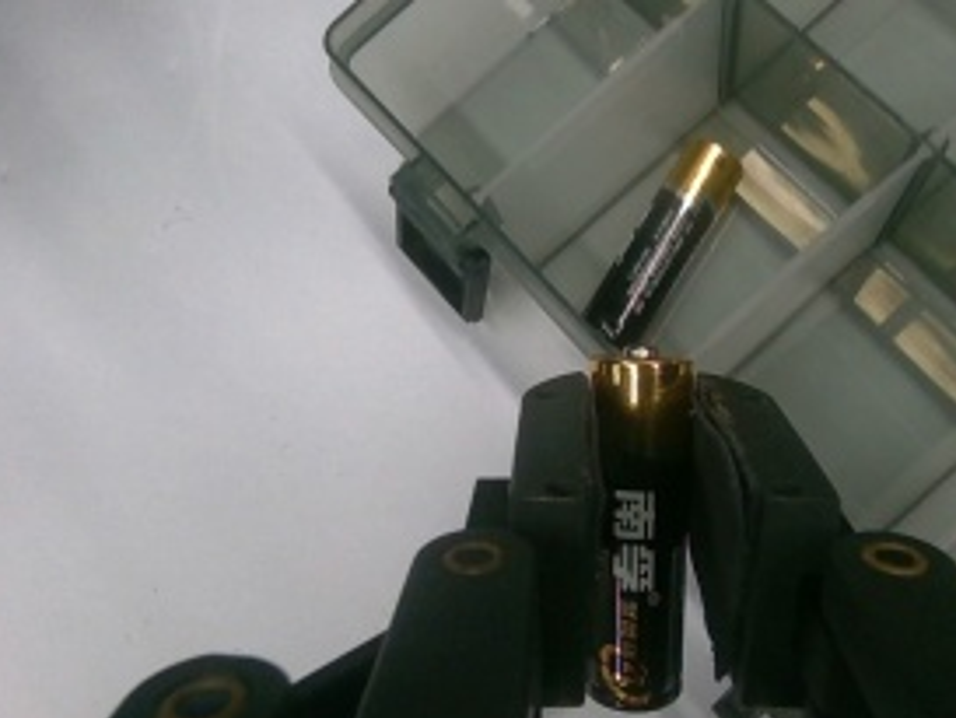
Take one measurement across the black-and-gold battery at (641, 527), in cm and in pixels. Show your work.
Physical span ≈ 4.7 cm
Edge pixels: (639, 709), (643, 348)
Span in the image = √((643 - 639)² + (709 - 348)²) = 361 px
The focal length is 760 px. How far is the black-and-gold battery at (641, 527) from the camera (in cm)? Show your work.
Distance from the camera = focal length · physical span / span in the image = 760 · 4.7 / 361 = 9.9 cm
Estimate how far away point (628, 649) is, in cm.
9.8
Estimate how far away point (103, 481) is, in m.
0.187
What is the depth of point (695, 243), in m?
0.162
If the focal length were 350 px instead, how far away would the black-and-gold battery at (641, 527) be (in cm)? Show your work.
Distance from the camera = focal length · physical span / span in the image = 350 · 4.7 / 361 = 4.6 cm
